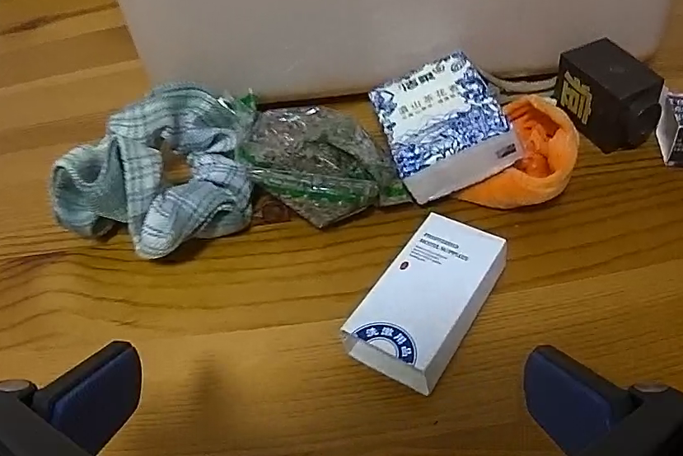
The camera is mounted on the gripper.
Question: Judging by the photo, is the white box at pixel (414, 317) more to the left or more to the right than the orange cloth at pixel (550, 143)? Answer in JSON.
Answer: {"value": "left"}

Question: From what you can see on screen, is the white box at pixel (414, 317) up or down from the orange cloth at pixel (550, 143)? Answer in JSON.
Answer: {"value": "down"}

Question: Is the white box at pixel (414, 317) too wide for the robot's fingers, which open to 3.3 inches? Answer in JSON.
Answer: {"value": false}

